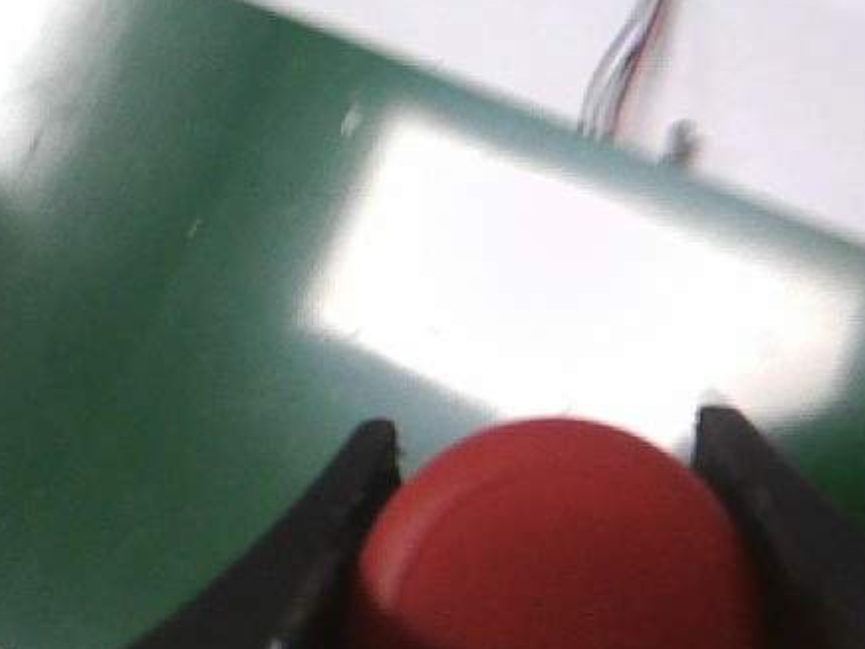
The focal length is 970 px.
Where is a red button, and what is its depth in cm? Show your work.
Pixel: (556, 574)
Edges: (360, 570), (750, 570)
Apparent size = 750 - 360 = 390 px
Actual size ≈ 3.5 cm
Distance = focal length * actual size / apparent size = 970 * 3.5 / 390 = 8.7 cm
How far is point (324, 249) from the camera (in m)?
0.215
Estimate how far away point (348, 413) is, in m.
0.206
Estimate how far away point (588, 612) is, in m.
0.078
